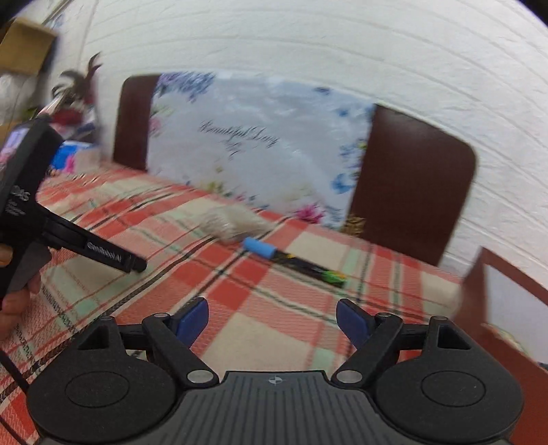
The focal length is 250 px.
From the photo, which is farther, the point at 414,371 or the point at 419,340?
the point at 419,340

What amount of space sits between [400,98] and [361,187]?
18.1 centimetres

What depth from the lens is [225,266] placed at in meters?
0.284

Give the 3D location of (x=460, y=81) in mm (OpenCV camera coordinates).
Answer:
(329, -285, 300)

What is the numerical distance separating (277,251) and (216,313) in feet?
0.412

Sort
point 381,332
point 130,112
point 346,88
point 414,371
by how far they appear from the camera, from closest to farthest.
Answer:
point 414,371, point 381,332, point 346,88, point 130,112

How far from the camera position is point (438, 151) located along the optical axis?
13.83 inches

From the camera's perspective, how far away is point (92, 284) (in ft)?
0.657

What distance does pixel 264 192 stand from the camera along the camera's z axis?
475 mm

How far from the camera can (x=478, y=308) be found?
141mm

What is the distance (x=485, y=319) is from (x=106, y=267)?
13.23 inches

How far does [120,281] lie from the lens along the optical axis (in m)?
0.216

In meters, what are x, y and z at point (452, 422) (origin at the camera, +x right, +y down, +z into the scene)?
(0.036, 0.038, 0.033)

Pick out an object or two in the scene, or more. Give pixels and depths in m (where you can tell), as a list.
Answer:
- brown box (507,308)
- bag (236,223): 0.320 m
- marker (291,260): 0.310 m

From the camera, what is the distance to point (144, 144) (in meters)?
0.526

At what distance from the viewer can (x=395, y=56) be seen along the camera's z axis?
32.7 cm

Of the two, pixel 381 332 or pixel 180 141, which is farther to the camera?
pixel 180 141

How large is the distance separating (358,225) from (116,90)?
0.723 meters
